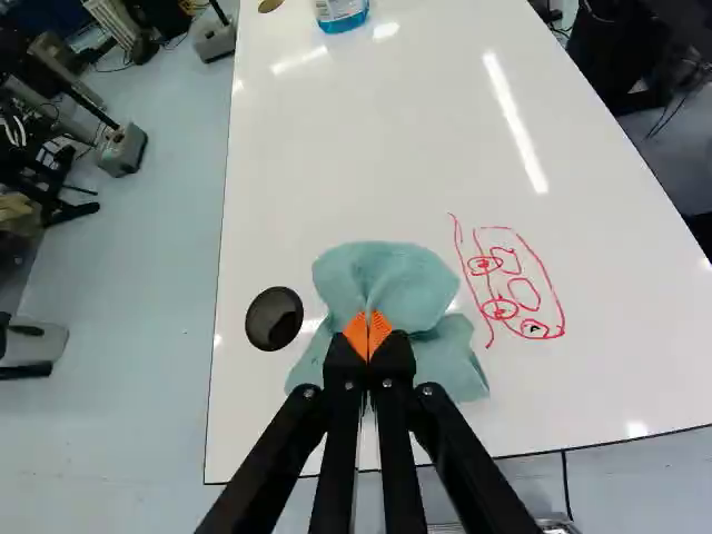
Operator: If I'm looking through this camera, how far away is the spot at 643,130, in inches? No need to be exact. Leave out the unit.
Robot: 43
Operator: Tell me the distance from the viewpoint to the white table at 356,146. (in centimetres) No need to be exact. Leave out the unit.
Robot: 43
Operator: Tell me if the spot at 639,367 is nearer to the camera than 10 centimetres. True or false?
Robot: False.
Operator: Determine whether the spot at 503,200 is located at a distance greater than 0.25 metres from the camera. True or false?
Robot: True.
